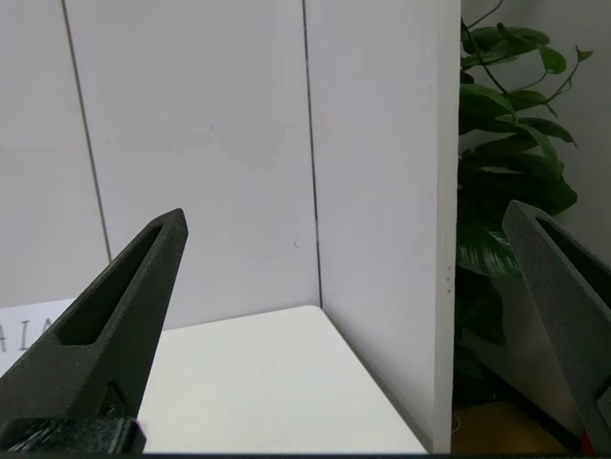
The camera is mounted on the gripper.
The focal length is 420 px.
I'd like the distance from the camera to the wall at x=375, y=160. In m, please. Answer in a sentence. The range from the camera to the wall at x=375, y=160 is 0.60 meters.
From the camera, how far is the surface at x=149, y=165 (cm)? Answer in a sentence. In camera coordinates, the surface at x=149, y=165 has a depth of 76 centimeters.
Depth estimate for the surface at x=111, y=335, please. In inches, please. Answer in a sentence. From where the picture was taken, the surface at x=111, y=335 is about 3 inches away.
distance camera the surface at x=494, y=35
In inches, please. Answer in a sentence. The surface at x=494, y=35 has a depth from the camera of 41 inches.
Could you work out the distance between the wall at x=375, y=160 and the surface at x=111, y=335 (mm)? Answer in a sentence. The Euclidean distance from the wall at x=375, y=160 to the surface at x=111, y=335 measures 547 millimeters.
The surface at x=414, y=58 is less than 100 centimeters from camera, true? Yes.
